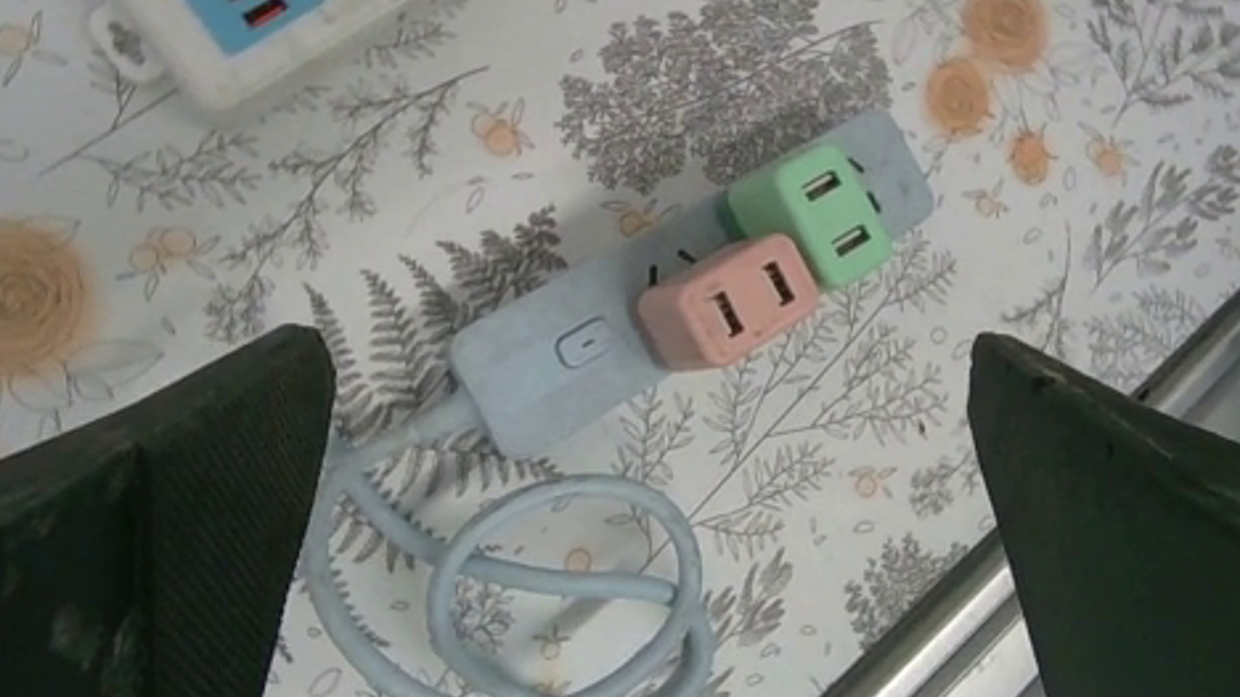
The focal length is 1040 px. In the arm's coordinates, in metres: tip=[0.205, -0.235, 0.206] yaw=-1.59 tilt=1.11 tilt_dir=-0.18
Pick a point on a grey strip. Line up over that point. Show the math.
Grey strip: at (555, 351)
Going straight down, the gripper lands at: (476, 400)
Offset right in the picture ~ 0.024 m
Offset up in the picture ~ 0.015 m
Picture right, in the arm's axes = (cos(yaw), sin(yaw)) = (cos(-1.59), sin(-1.59)) = (-0.019, -1.000)
Picture up, in the arm's axes = (-sin(yaw), cos(yaw)) = (1.000, -0.019)
Move = offset right * picture right + offset up * picture up = 0.024 * (-0.019, -1.000) + 0.015 * (1.000, -0.019) = (0.015, -0.024) m
New position = tip + move = (0.205, -0.235) + (0.015, -0.024) = (0.220, -0.259) m
Length of the move = sqrt(0.015**2 + (-0.024)**2) = 0.028 m
Lined up before the move (within 0.02 m)? 0.028 >= 0.02, so no
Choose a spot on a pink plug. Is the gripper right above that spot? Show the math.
Pink plug: at (727, 306)
Going straight down, the gripper lands at: (476, 400)
Offset right in the picture ~ 0.063 m
Offset up in the picture ~ 0.025 m
Picture right, in the arm's axes = (cos(yaw), sin(yaw)) = (cos(-1.59), sin(-1.59)) = (-0.019, -1.000)
Picture up, in the arm's axes = (-sin(yaw), cos(yaw)) = (1.000, -0.019)
Move = offset right * picture right + offset up * picture up = 0.063 * (-0.019, -1.000) + 0.025 * (1.000, -0.019) = (0.024, -0.063) m
New position = tip + move = (0.205, -0.235) + (0.024, -0.063) = (0.229, -0.298) m
Length of the move = sqrt(0.024**2 + (-0.063)**2) = 0.067 m
Lined up (within 0.02 m)? 0.067 >= 0.02, so no
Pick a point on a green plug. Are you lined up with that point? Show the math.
Green plug: at (830, 215)
Going straight down, the gripper lands at: (476, 400)
Offset right in the picture ~ 0.093 m
Offset up in the picture ~ 0.052 m
Picture right, in the arm's axes = (cos(yaw), sin(yaw)) = (cos(-1.59), sin(-1.59)) = (-0.019, -1.000)
Picture up, in the arm's axes = (-sin(yaw), cos(yaw)) = (1.000, -0.019)
Move = offset right * picture right + offset up * picture up = 0.093 * (-0.019, -1.000) + 0.052 * (1.000, -0.019) = (0.050, -0.094) m
New position = tip + move = (0.205, -0.235) + (0.050, -0.094) = (0.255, -0.329) m
Length of the move = sqrt(0.050**2 + (-0.094)**2) = 0.106 m
Lined up (within 0.02 m)? 0.106 >= 0.02, so no
